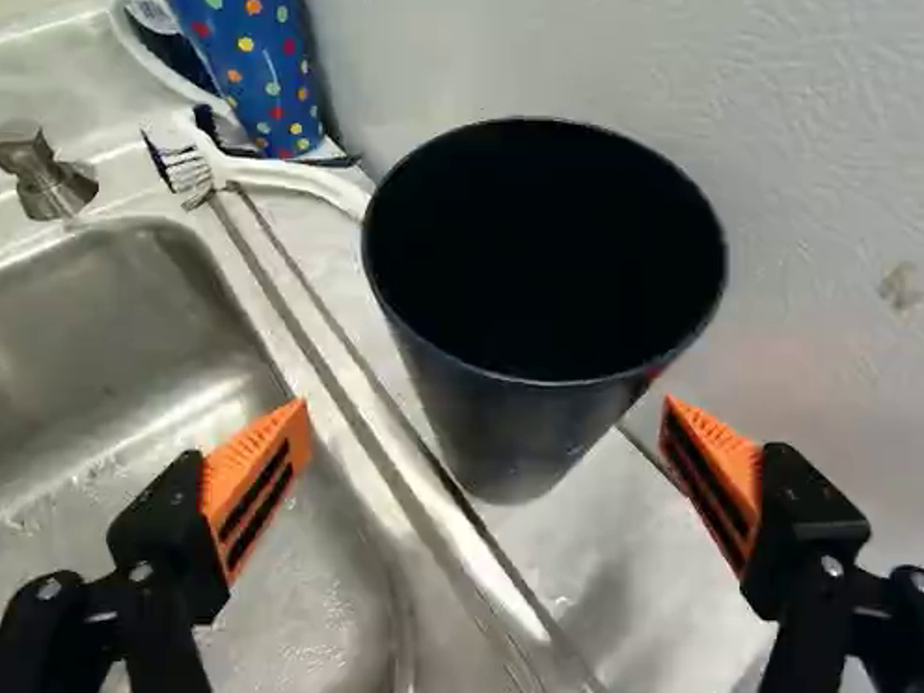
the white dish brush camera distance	32.4cm
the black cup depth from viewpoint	17.7cm
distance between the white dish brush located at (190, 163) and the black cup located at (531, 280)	29.1cm
